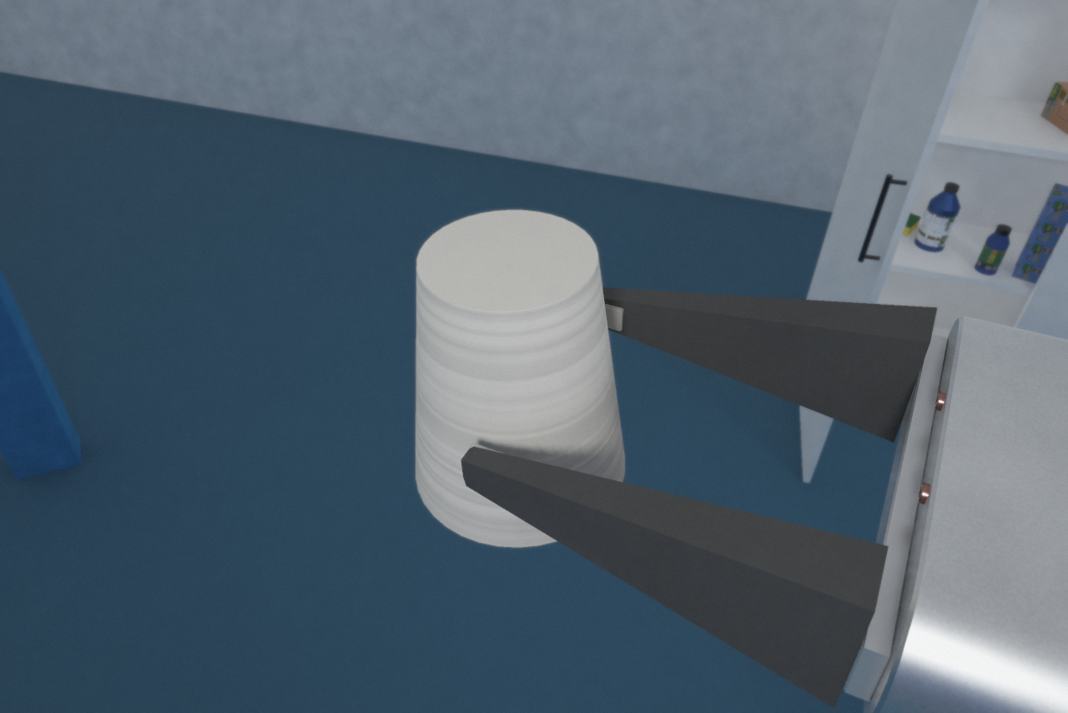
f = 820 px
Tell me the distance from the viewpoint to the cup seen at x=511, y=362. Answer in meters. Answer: The camera depth at the cup seen at x=511, y=362 is 0.22 meters.
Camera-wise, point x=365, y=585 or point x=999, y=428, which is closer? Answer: Between point x=365, y=585 and point x=999, y=428, the one that comes first in depth is point x=999, y=428.
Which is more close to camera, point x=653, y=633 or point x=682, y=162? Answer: Of point x=653, y=633 and point x=682, y=162, the shallower in depth is point x=653, y=633.
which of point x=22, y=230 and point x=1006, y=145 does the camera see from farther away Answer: Between point x=22, y=230 and point x=1006, y=145, the object deeper in the scene is point x=22, y=230.
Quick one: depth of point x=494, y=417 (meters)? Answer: The distance from the camera to point x=494, y=417 is 0.23 meters.
